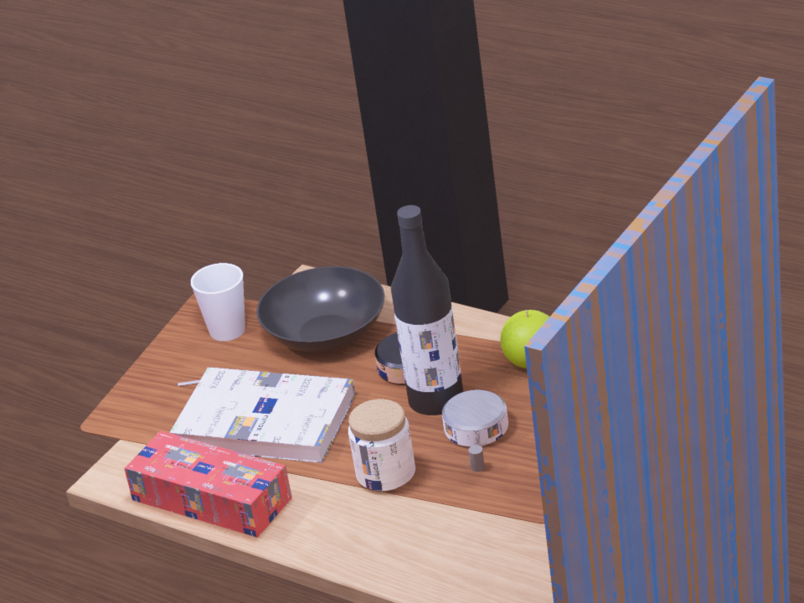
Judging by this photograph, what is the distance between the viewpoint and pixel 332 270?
3.123 m

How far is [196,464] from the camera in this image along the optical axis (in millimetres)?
2784

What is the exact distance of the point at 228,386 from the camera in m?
2.957

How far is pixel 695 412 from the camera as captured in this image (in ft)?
8.607

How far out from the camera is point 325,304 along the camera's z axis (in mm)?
3121

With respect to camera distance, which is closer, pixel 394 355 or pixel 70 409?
pixel 394 355

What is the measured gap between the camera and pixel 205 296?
304.0cm

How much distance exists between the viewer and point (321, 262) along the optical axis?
4.864 metres

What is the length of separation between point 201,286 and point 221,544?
1.593ft

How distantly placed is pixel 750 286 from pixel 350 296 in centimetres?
66.1

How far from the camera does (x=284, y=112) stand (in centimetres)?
544.0

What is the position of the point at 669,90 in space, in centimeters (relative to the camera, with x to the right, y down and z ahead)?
(65.4, -51.7, 529.5)

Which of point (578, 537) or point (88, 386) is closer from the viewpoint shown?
point (578, 537)

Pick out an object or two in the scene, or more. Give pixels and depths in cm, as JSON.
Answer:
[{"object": "jar", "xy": [381, 445], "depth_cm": 273.0}, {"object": "can", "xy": [475, 418], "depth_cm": 282.1}]

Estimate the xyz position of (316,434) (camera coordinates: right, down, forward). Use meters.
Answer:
(-0.113, 0.174, 2.847)

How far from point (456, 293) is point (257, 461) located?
1768 millimetres

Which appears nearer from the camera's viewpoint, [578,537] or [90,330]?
[578,537]

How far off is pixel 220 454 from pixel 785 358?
6.133 ft
